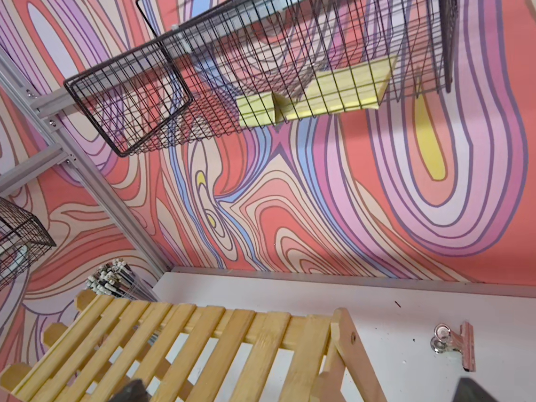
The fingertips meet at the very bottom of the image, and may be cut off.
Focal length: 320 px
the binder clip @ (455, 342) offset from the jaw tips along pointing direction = 25.9 cm
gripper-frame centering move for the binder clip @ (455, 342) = 20.9 cm to the right and 25.4 cm down
